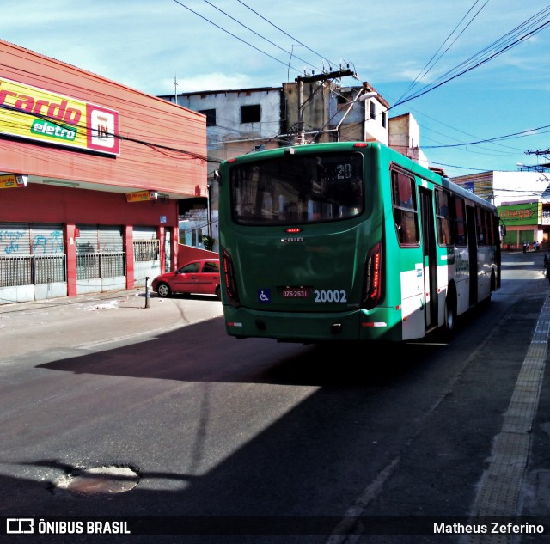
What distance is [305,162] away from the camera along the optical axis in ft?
24.2

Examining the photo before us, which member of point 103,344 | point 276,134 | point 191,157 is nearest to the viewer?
point 103,344

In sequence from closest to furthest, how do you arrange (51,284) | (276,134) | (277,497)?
(277,497) < (51,284) < (276,134)

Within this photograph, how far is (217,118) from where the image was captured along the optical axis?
41406 mm

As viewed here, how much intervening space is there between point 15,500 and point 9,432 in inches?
69.8

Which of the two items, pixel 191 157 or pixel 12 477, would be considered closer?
pixel 12 477

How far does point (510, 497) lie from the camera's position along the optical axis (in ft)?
13.0

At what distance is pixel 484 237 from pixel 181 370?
1010 cm

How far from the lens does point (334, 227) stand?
23.3 feet

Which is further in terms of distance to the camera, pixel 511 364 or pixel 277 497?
pixel 511 364

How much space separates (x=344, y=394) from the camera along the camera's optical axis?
6.77 m

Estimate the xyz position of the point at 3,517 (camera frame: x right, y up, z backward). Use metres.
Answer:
(-1.88, -1.70, -3.81)

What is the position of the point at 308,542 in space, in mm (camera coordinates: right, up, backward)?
(212, -1690, -3438)

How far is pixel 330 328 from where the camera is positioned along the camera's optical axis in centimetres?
712

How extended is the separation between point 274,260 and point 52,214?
52.4ft

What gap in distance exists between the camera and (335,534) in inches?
139

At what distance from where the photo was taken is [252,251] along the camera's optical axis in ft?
25.1

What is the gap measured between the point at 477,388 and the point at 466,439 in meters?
1.93

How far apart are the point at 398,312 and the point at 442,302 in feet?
10.1

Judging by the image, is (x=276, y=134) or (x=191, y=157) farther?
(x=276, y=134)

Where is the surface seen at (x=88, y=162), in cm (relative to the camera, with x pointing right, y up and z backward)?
(-698, 407, -2055)

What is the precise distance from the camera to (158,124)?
24.5 metres

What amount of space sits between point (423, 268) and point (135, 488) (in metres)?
5.85
